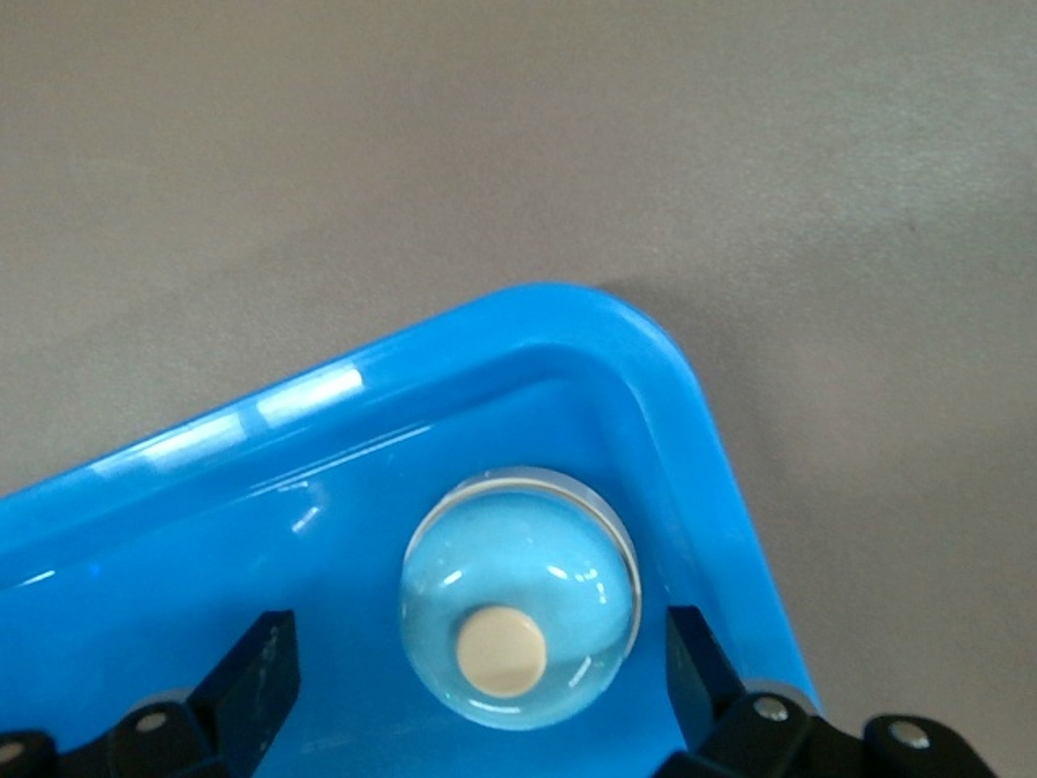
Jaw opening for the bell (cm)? About 6.0 cm.
